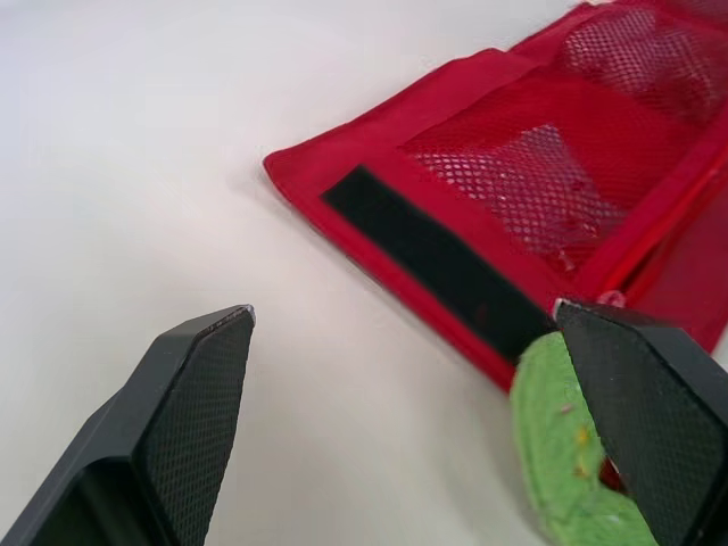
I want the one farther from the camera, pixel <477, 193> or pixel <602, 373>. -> pixel <477, 193>
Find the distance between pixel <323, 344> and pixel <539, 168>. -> 12.7 cm
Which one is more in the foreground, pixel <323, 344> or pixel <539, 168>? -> pixel <323, 344>
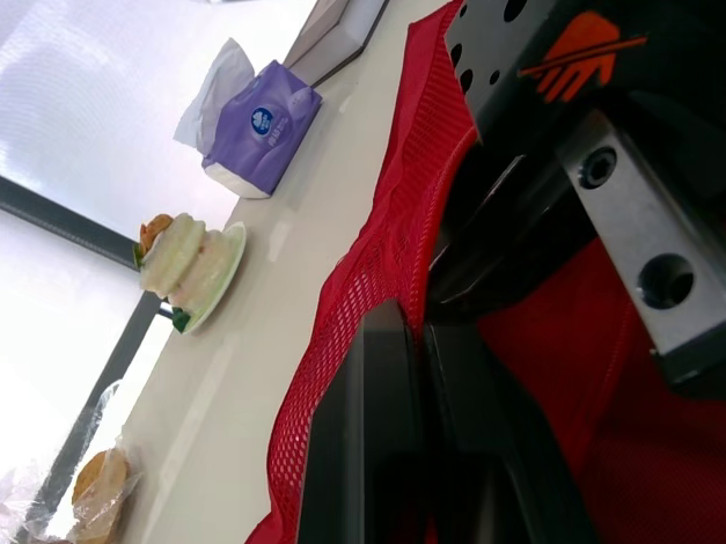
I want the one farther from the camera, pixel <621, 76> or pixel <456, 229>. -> pixel <456, 229>
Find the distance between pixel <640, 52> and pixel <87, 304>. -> 70.0 cm
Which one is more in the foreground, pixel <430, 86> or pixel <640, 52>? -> pixel <640, 52>
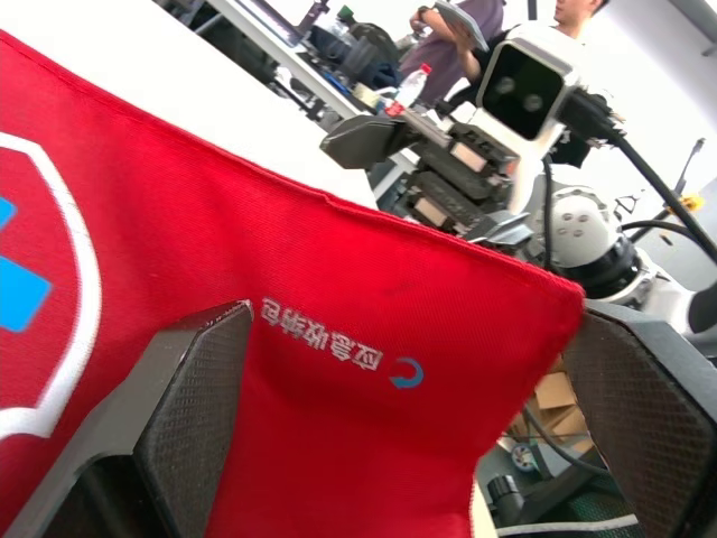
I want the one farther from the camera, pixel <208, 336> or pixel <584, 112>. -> pixel <584, 112>
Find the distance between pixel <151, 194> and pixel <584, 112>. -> 19.1 cm
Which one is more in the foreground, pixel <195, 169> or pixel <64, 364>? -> pixel <64, 364>
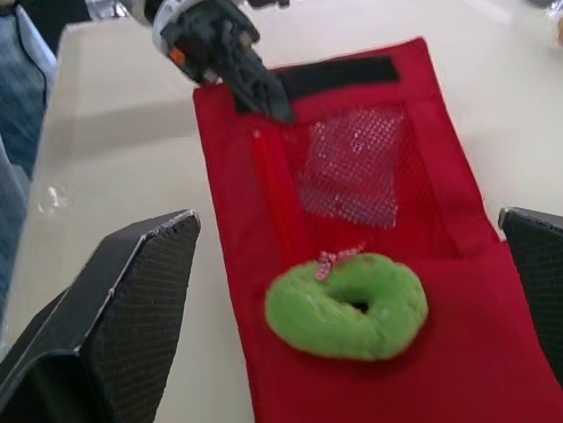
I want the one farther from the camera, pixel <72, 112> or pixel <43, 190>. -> pixel <72, 112>
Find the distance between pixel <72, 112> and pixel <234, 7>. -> 21.0 cm
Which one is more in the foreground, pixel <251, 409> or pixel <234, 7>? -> pixel <251, 409>
